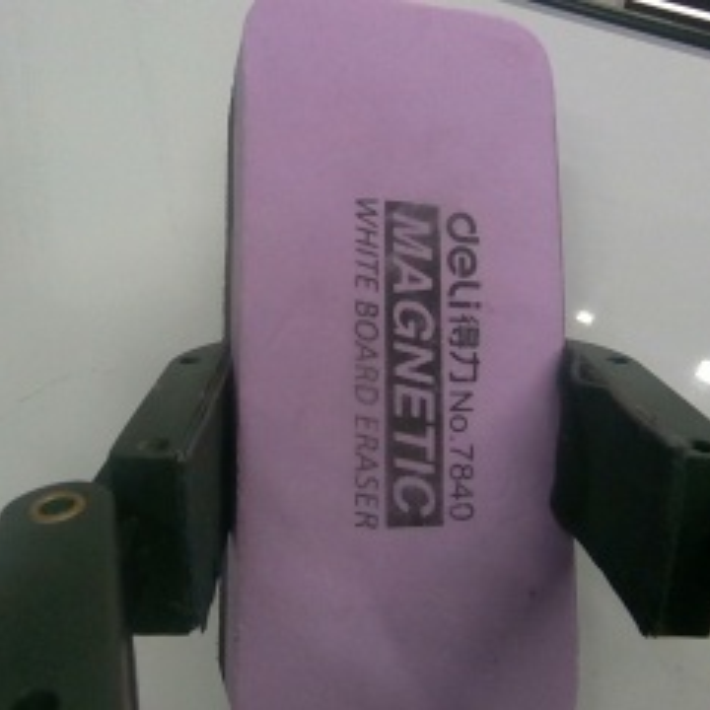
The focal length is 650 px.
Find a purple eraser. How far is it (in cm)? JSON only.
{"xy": [403, 581], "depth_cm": 8.8}
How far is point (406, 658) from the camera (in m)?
0.088
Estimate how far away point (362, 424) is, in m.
0.088
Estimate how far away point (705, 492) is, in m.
0.068
